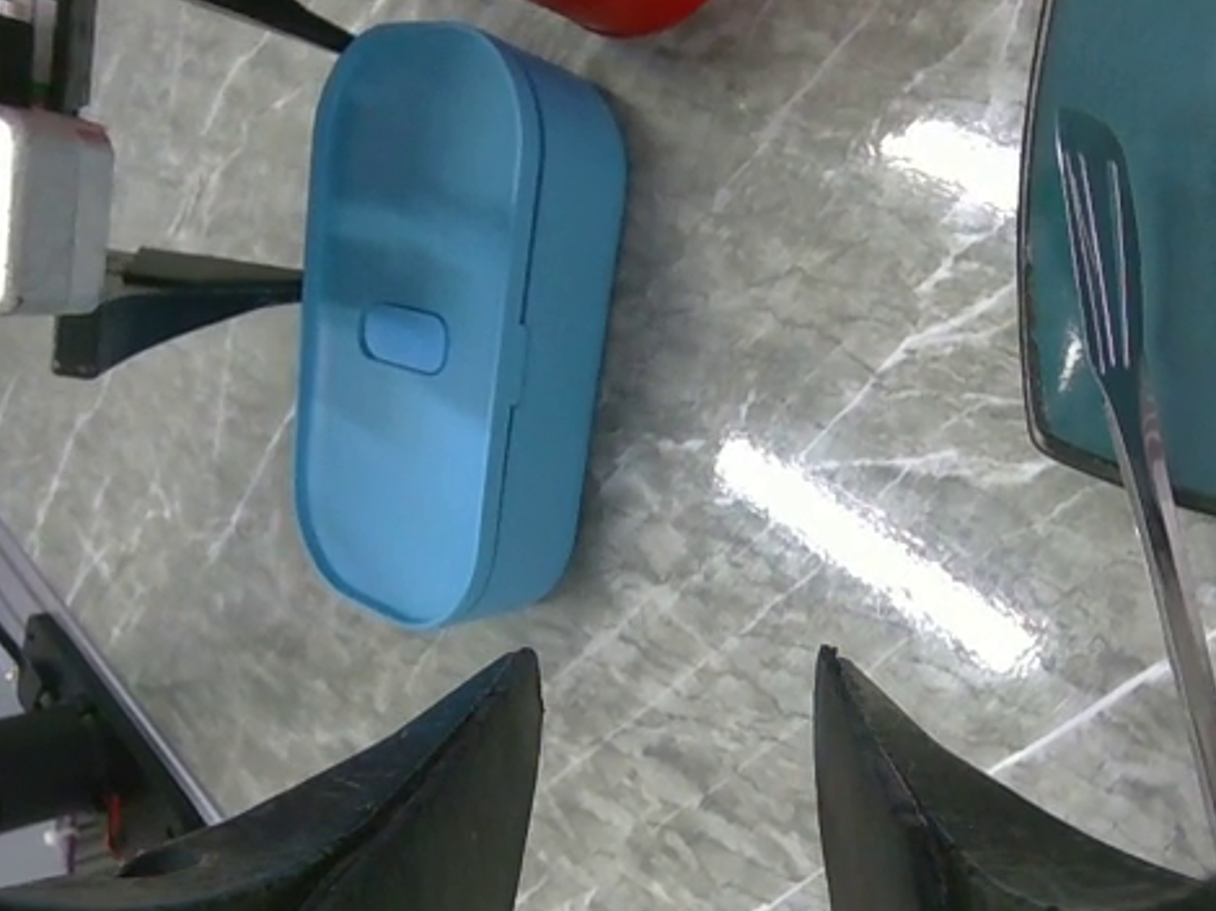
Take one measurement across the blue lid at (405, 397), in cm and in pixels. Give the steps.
True size ≈ 18.7 cm
Endpoints: (385, 612), (440, 24)
Apparent size = √((440 − 385)² + (612 − 24)²) = 591 px
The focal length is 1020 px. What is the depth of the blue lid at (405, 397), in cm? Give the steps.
Depth = focal length × true size / apparent size = 1020 × 18.7 / 591 = 32.3 cm
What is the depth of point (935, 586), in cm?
28.2
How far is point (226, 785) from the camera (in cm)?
52.1
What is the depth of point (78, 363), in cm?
26.9
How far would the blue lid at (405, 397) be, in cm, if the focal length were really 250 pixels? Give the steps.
Depth = focal length × true size / apparent size = 250 × 18.7 / 591 = 7.9 cm
